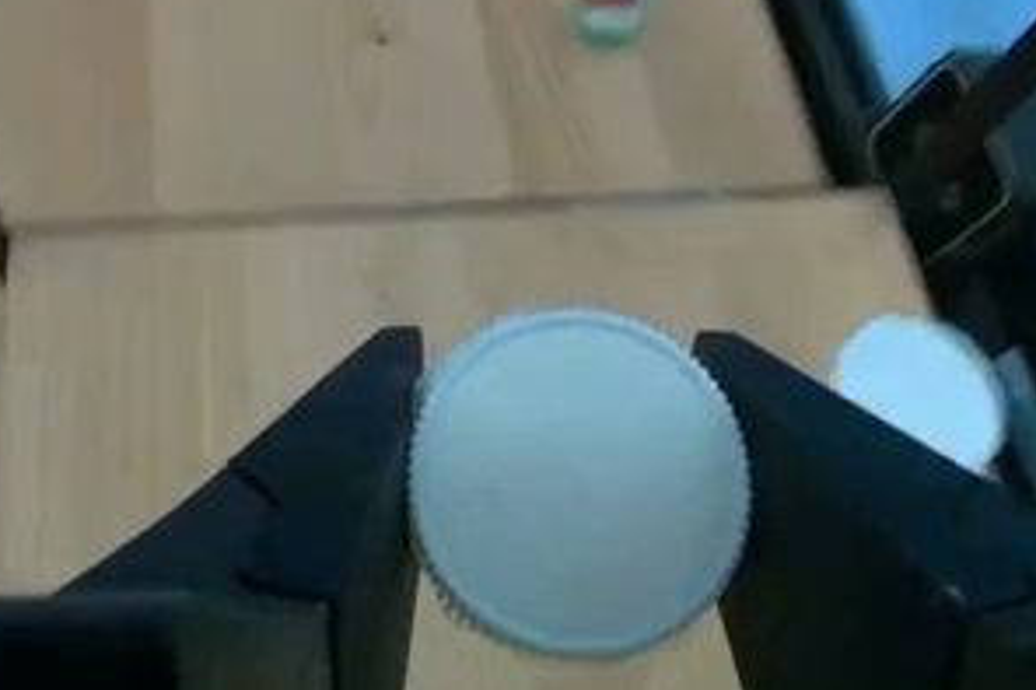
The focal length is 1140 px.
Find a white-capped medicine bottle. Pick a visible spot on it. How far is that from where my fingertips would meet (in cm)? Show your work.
Where the fingertips would meet: at (567, 397), depth ~ 11.0 cm
White-capped medicine bottle: at (579, 478), depth ~ 8.7 cm
Forward = object depth - fingertip depth = 8.7 - 11.0 = -2.3 cm
Right of the fingertips ~ -0.1 cm
Down from the fingertips ~ 0.2 cm
Straight-line distance = sqrt(forward**2 + right**2 + down**2) = sqrt((-2.3)**2 + (-0.1)**2 + 0.2**2) = 2.3 cm
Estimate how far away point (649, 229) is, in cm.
25.4
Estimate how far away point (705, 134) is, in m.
0.33
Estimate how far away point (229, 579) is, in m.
0.06
